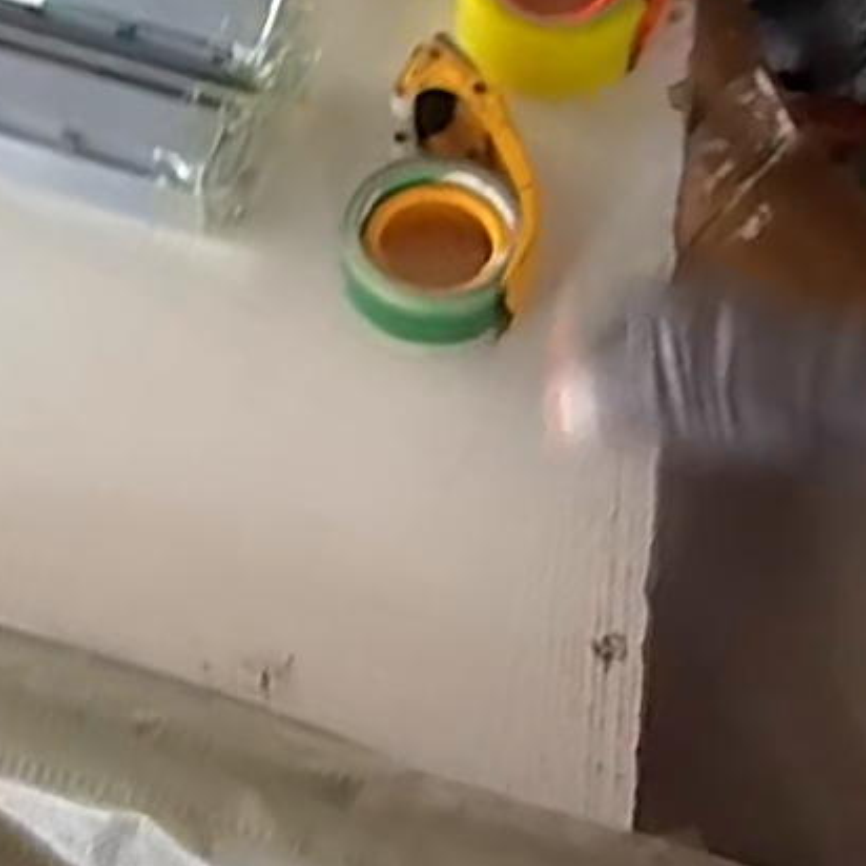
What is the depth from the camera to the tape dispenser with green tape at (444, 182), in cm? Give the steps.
Opposite edges: (476, 65), (381, 334)
Physical size parallel to the image plane ≈ 14.4 cm
Size in the image = sqrt((476 - 381)^2 + (334 - 65)^2) = 285 px
Focal length ≈ 1310 px
Depth = focal length * physical size / size in the image = 1310 * 14.4 / 285 = 66.2 cm
